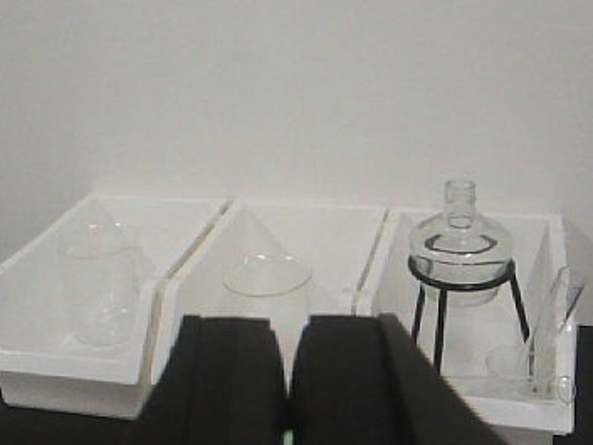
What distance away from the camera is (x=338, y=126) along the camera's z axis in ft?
2.569

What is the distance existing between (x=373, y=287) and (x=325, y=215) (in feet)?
0.578

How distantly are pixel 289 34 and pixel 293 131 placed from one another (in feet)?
0.312

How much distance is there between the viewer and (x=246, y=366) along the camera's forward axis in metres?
0.106

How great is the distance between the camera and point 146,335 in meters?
0.670

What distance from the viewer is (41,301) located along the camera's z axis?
76.5 cm

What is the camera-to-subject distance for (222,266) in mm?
747

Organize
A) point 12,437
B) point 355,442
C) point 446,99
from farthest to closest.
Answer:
point 446,99
point 12,437
point 355,442

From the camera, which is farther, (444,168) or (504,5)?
(444,168)

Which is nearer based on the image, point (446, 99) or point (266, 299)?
point (266, 299)

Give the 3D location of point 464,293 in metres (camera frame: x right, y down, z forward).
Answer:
(0.125, 0.052, 0.627)

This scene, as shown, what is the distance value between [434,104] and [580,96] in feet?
0.409

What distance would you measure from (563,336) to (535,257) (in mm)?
151

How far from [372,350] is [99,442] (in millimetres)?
618

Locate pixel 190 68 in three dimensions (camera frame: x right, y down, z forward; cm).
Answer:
(-10.2, -15.0, 79.4)

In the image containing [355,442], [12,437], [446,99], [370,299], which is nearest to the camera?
[355,442]

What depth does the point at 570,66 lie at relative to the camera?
2.325 feet

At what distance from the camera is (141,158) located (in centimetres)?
84.8

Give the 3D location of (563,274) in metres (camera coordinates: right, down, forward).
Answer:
(0.206, 0.040, 0.651)

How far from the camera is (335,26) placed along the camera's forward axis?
2.438 feet

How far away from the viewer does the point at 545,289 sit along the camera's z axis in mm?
671

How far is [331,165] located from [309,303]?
6.27 inches
